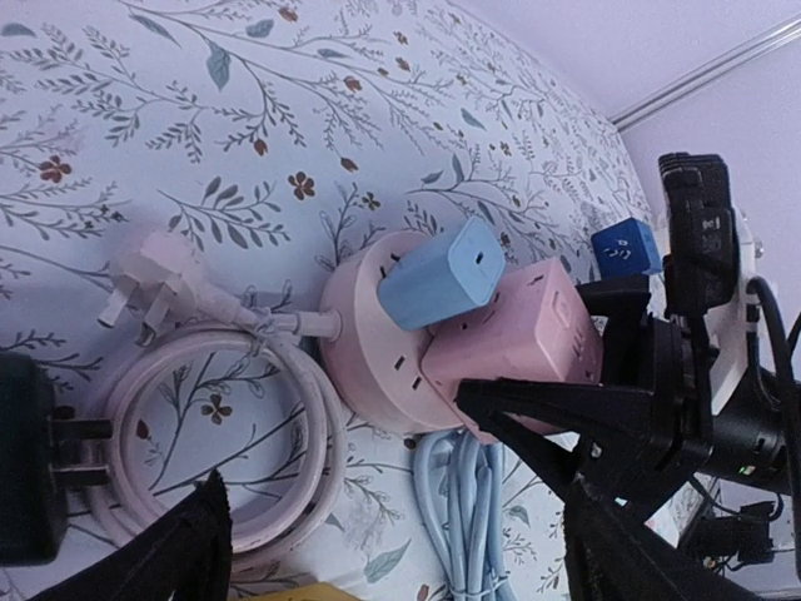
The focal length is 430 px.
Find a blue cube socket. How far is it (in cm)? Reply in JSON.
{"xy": [446, 278], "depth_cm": 16.1}
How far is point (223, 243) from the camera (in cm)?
18.4
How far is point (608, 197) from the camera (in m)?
0.542
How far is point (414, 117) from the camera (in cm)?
30.5
